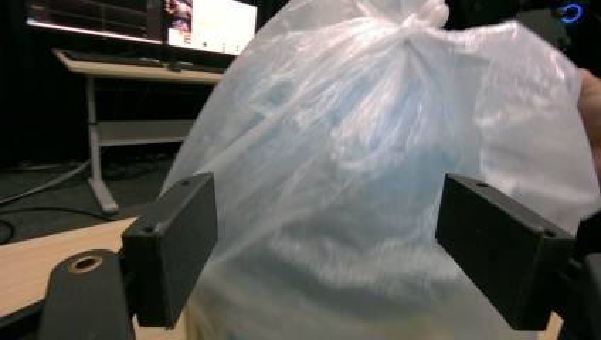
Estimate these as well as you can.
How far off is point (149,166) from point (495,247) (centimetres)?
~251.1 centimetres

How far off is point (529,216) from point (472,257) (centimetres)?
~2.0 centimetres

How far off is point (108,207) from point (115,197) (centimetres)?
~18.5 centimetres

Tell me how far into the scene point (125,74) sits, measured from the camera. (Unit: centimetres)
~149.5 centimetres

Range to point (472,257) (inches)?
~3.4 inches

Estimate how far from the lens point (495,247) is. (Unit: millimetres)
~78 millimetres

